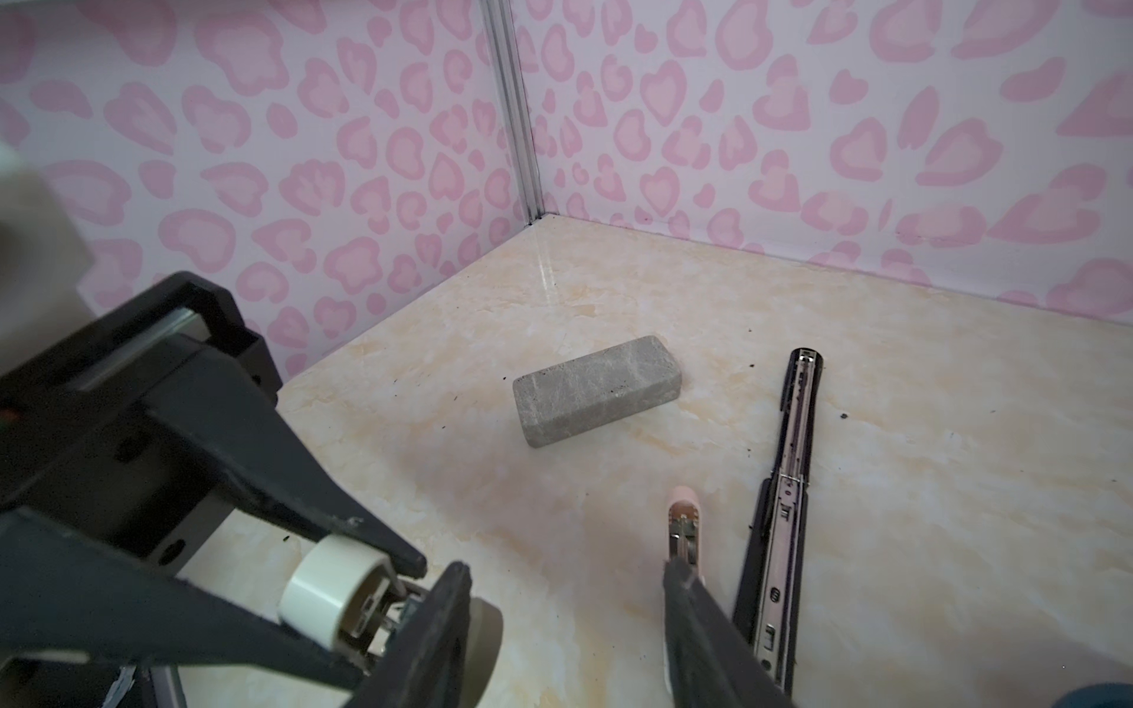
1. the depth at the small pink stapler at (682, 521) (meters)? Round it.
0.25 m or so.
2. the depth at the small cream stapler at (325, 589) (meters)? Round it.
0.09 m or so.
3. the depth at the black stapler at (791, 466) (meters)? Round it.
0.30 m or so.
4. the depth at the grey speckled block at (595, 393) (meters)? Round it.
0.38 m or so.
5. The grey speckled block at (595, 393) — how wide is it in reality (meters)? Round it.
Around 0.07 m, I'd say.
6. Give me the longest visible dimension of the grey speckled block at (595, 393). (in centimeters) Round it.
16 cm end to end.
